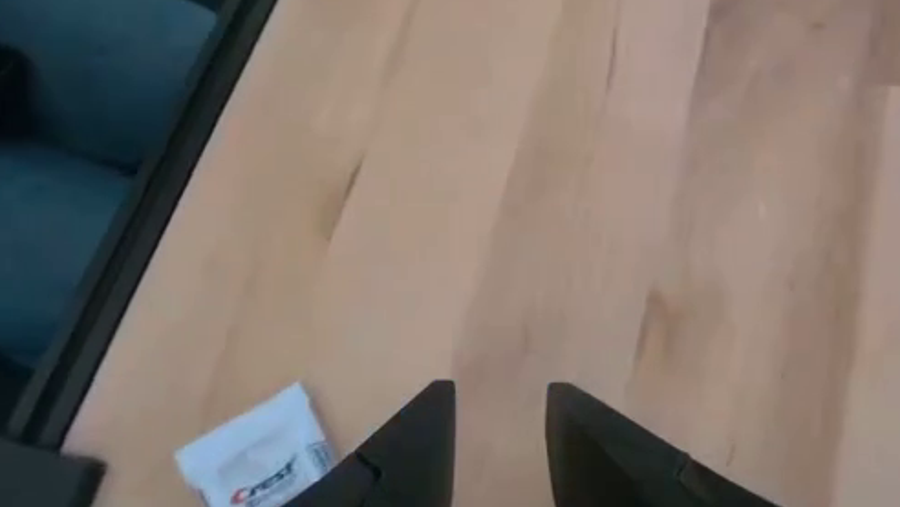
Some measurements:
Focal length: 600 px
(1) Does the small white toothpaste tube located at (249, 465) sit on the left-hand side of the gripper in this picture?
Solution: Yes.
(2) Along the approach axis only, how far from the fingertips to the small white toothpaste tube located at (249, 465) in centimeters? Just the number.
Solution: 3.4
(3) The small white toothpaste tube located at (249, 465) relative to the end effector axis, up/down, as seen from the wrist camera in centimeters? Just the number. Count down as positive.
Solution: 3.9
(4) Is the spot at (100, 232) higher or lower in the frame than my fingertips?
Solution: Higher.
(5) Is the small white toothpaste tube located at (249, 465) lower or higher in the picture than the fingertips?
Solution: Lower.
